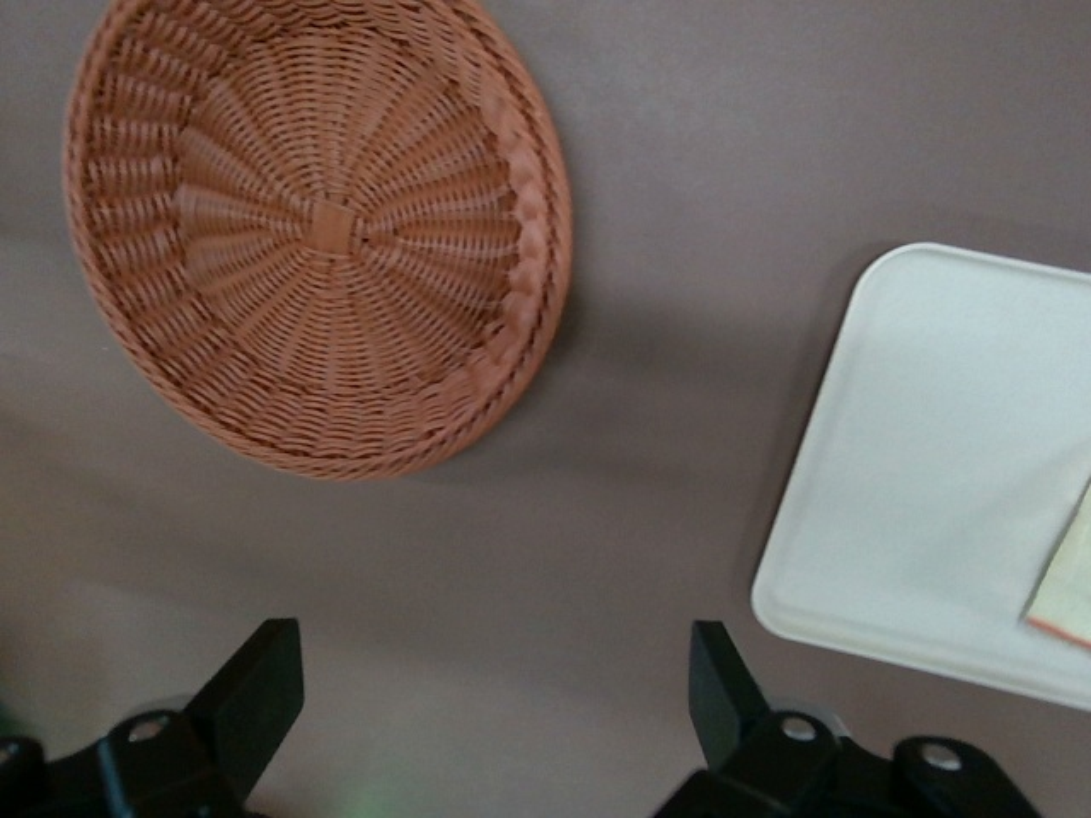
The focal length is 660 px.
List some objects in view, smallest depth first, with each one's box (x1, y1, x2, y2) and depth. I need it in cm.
1. brown wicker basket: [66, 0, 571, 479], 39.9 cm
2. white plastic tray: [752, 244, 1091, 709], 40.1 cm

